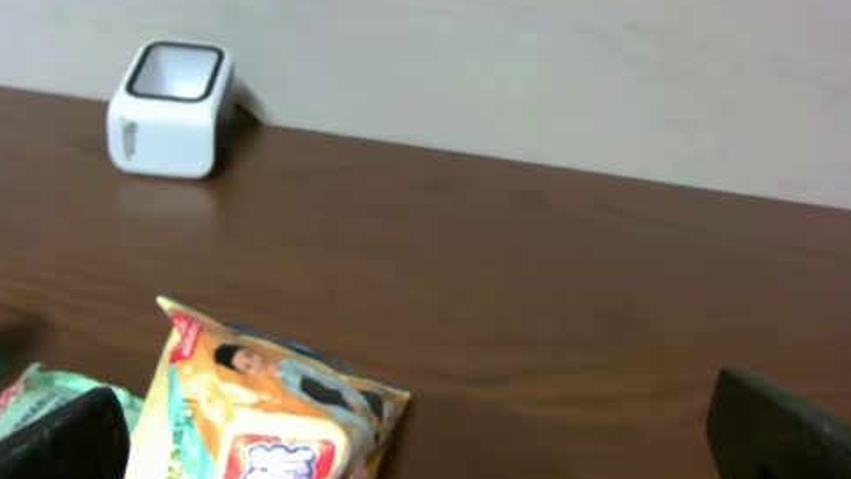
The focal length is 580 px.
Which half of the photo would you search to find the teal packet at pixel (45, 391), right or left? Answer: Left.
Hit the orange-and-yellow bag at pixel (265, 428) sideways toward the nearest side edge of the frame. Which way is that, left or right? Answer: Left.
